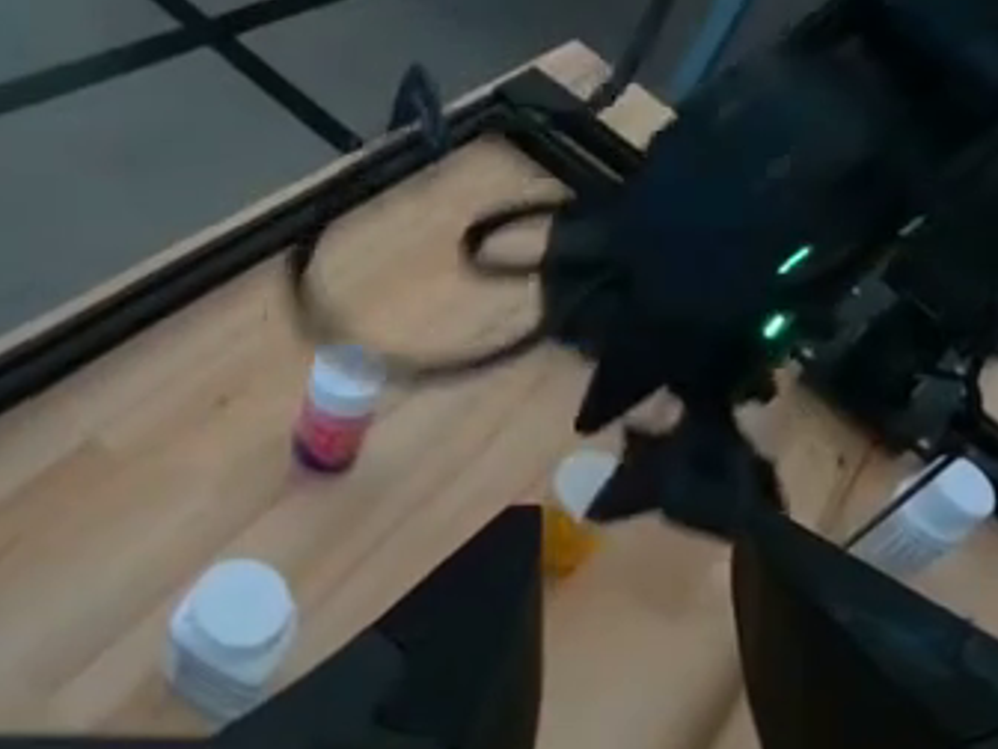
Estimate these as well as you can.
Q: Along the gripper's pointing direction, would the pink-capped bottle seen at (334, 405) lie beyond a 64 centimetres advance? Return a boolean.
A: false
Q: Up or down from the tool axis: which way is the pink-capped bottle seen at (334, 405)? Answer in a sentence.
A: To aim directly at the pink-capped bottle seen at (334, 405), the end effector must shift, in its own frame, down.
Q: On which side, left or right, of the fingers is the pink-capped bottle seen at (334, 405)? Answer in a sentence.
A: For alignment with the pink-capped bottle seen at (334, 405), the direction of travel is left.
